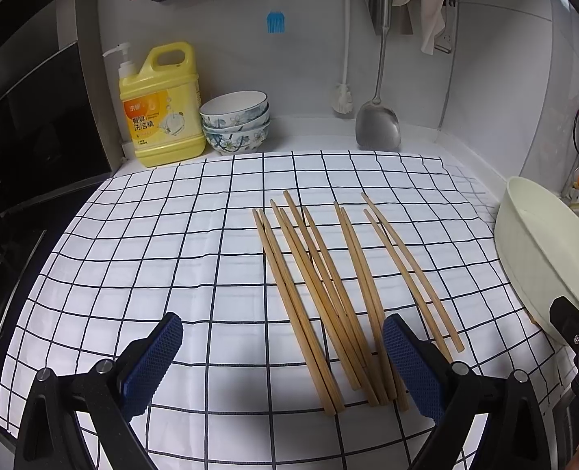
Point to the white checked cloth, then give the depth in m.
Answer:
(160, 266), 0.242 m

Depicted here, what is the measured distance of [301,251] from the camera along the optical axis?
0.257m

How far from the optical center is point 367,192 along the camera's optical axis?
1.118ft

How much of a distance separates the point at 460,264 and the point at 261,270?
0.233 metres

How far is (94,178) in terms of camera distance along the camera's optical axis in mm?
392

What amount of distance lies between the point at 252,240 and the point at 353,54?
0.413 meters

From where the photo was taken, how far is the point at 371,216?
30.1cm

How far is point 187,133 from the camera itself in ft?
1.260

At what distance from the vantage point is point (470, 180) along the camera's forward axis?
38.1 cm

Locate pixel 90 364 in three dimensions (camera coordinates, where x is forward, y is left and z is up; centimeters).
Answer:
(15.1, 18.4, -11.8)

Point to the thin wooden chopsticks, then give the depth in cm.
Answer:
(320, 292), 22.1 cm

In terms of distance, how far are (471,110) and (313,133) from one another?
0.375 m

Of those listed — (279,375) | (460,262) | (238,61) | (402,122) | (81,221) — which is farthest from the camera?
(402,122)

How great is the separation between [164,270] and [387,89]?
536 millimetres

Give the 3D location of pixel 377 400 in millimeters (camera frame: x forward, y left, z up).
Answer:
(150, -68, -124)

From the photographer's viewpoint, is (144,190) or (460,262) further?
(144,190)

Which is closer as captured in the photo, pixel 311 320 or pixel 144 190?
pixel 311 320

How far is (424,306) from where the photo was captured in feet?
0.682

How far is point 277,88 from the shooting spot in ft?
1.402
